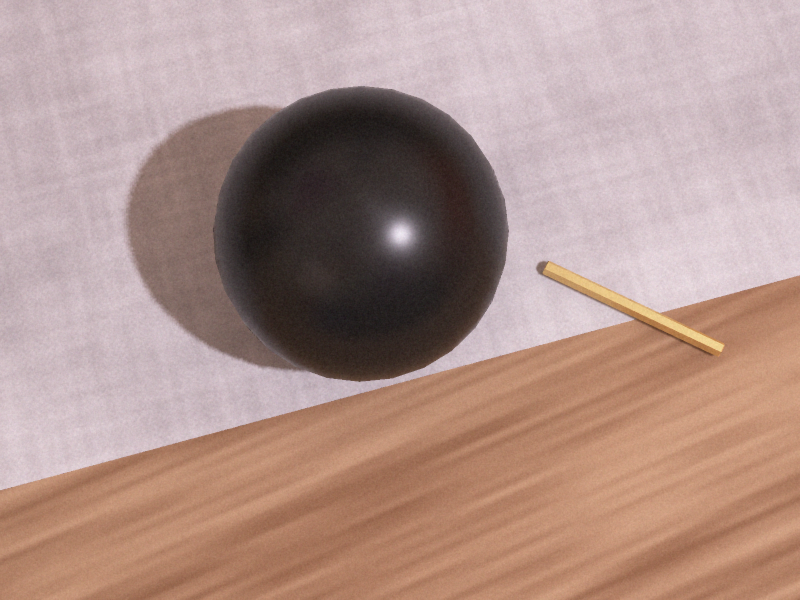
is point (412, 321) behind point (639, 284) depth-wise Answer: no
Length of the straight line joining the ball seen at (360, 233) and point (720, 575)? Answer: 0.13 metres
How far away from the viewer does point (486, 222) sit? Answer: 0.25 metres
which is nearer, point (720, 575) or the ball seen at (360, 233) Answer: the ball seen at (360, 233)
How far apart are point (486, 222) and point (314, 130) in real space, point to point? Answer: 0.04 metres
